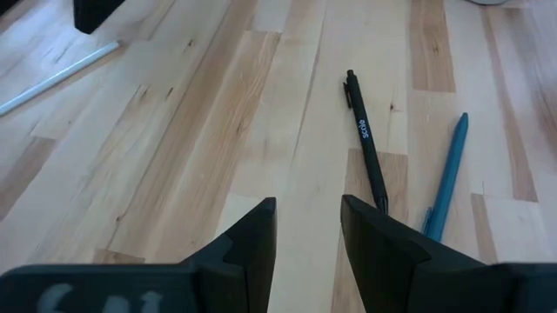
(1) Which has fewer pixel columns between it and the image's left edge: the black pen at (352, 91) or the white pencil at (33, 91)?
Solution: the white pencil
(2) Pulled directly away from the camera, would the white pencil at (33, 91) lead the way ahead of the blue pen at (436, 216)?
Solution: yes
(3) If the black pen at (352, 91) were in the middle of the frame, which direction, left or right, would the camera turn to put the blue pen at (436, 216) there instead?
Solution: right
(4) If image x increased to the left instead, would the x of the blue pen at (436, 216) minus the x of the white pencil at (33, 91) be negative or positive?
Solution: negative
